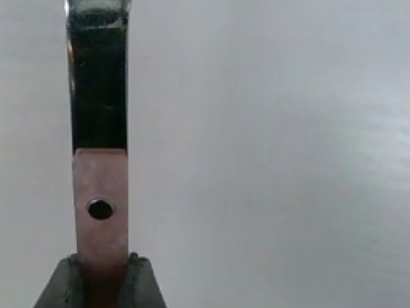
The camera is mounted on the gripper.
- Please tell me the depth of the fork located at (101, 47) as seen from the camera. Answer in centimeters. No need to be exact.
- 12cm
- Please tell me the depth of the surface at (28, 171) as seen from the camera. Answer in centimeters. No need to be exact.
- 23cm
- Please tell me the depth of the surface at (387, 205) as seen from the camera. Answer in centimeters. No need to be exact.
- 23cm
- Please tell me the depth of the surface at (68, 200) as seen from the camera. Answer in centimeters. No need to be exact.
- 24cm
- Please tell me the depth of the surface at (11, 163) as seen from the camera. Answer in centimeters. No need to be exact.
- 23cm
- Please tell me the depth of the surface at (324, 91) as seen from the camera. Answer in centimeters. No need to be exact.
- 22cm
